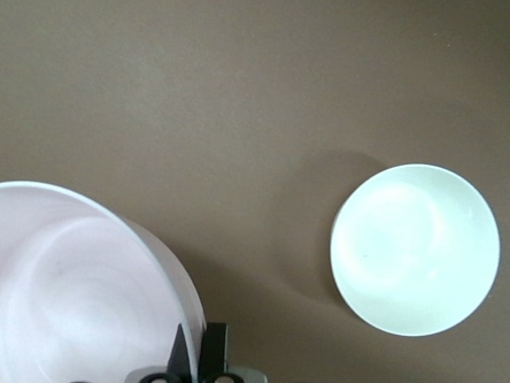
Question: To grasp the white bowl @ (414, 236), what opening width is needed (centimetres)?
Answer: 11.6

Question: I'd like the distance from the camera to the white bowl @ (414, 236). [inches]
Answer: 13.2

